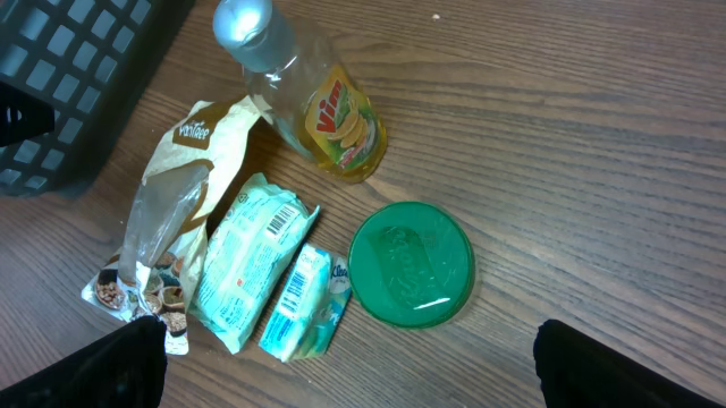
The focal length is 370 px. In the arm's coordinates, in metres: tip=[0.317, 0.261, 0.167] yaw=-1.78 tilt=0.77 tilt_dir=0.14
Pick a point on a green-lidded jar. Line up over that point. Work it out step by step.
Green-lidded jar: pixel (412, 271)
Spot straight below the gripper: (419, 324)
Gap right in the image ≈ -0.002 m
Gap up in the image ≈ 0.026 m
Image right, in the arm's axes = (cos(yaw), sin(yaw)) = (cos(-1.78), sin(-1.78)) = (-0.208, -0.978)
Image up, in the arm's axes = (-sin(yaw), cos(yaw)) = (0.978, -0.208)
Move = gap right × image right + gap up × image up = -0.002 × (-0.208, -0.978) + 0.026 × (0.978, -0.208) = (0.026, -0.003) m
Goal = tip + move = (0.317, 0.261) + (0.026, -0.003) = (0.343, 0.258) m
Length of the move = √(0.026² + (-0.003)²) = 0.026 m
Lined up before the move (within 0.02 m)? 0.026 ≥ 0.02, so no
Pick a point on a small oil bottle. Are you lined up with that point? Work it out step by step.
Small oil bottle: pixel (309, 98)
Spot straight below the gripper: (419, 324)
Gap right in the image ≈ -0.051 m
Gap up in the image ≈ 0.119 m
Image right, in the arm's axes = (cos(yaw), sin(yaw)) = (cos(-1.78), sin(-1.78)) = (-0.208, -0.978)
Image up, in the arm's axes = (-sin(yaw), cos(yaw)) = (0.978, -0.208)
Move = gap right × image right + gap up × image up = -0.051 × (-0.208, -0.978) + 0.119 × (0.978, -0.208) = (0.127, 0.025) m
Goal = tip + move = (0.317, 0.261) + (0.127, 0.025) = (0.444, 0.286) m
Length of the move = √(0.127² + 0.025²) = 0.129 m
Lined up (within 0.02 m)? 0.129 ≥ 0.02, so no
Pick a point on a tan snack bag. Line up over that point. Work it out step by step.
Tan snack bag: pixel (142, 285)
Spot straight below the gripper: (419, 324)
Gap right in the image ≈ -0.200 m
Gap up in the image ≈ 0.023 m
Image right, in the arm's axes = (cos(yaw), sin(yaw)) = (cos(-1.78), sin(-1.78)) = (-0.208, -0.978)
Image up, in the arm's axes = (-sin(yaw), cos(yaw)) = (0.978, -0.208)
Move = gap right × image right + gap up × image up = -0.200 × (-0.208, -0.978) + 0.023 × (0.978, -0.208) = (0.064, 0.191) m
Goal = tip + move = (0.317, 0.261) + (0.064, 0.191) = (0.381, 0.452) m
Length of the move = √(0.064² + 0.191²) = 0.201 m
Lined up before the move (within 0.02 m)? 0.201 ≥ 0.02, so no
